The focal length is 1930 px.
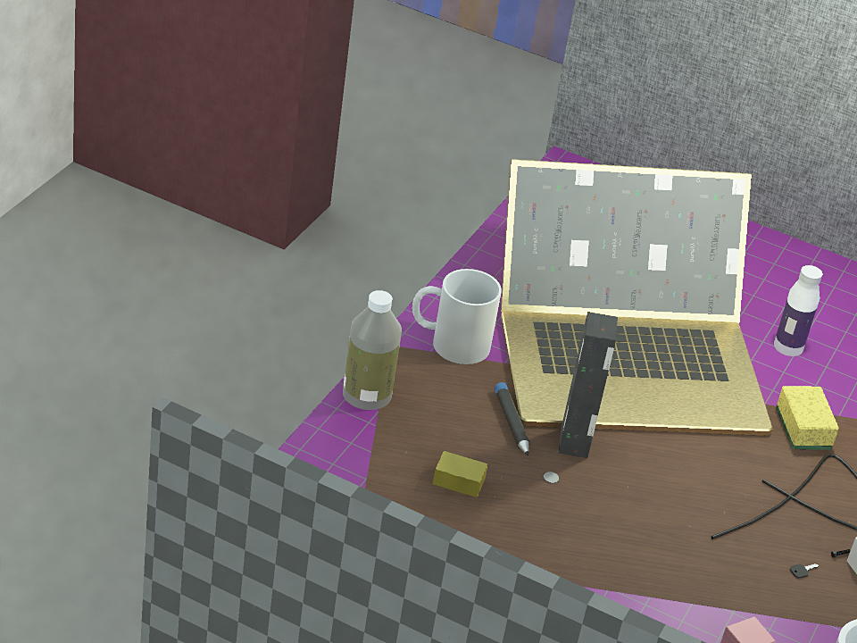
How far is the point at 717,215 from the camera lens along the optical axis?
2.77 metres

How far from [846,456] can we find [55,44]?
187.4 centimetres

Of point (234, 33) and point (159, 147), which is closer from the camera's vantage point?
point (234, 33)

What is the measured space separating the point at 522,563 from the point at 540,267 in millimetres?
831

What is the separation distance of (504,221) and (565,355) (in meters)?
0.33

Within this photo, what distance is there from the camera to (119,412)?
342.4 centimetres

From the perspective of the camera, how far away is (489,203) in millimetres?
4078

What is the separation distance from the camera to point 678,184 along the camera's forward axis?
2756 mm

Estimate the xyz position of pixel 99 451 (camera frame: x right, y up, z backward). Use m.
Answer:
(-0.569, -0.225, -3.340)

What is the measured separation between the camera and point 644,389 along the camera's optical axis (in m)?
2.65

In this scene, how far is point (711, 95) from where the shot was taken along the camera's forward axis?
115.66 inches

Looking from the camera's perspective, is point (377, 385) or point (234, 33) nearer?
point (377, 385)

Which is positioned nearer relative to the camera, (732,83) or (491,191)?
(732,83)

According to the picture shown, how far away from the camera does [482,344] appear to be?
104.20 inches

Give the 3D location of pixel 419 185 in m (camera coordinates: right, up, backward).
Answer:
(-0.020, 0.289, -4.097)

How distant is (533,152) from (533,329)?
1583mm

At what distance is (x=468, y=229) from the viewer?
13.098ft
